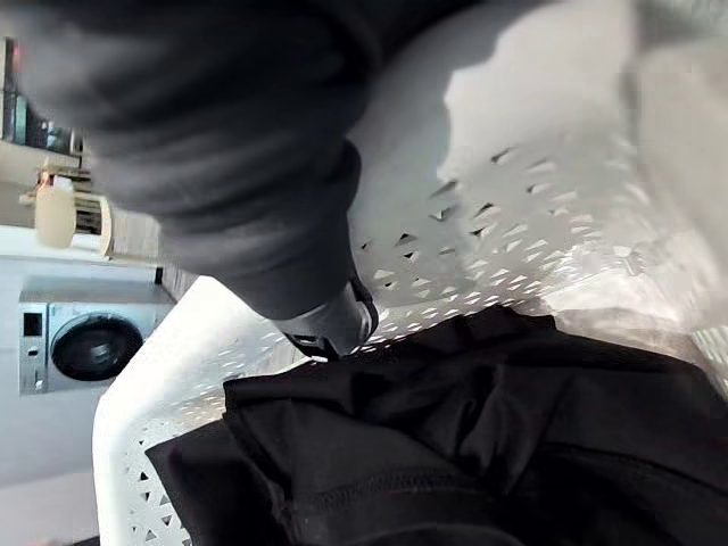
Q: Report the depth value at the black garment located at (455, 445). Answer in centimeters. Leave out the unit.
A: 12.6
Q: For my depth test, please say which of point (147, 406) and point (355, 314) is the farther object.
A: point (147, 406)
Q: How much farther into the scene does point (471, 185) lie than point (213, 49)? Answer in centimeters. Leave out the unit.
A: 4.3
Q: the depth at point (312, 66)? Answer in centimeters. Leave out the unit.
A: 4.2
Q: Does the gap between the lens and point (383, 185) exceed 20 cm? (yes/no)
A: no
